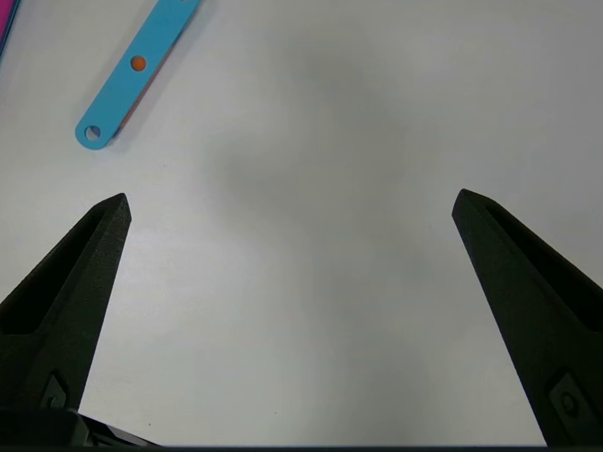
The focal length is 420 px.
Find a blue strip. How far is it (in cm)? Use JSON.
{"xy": [171, 13], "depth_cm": 25.2}
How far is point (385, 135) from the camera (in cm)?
28.4
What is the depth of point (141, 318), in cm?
28.0
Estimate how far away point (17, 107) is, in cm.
25.9
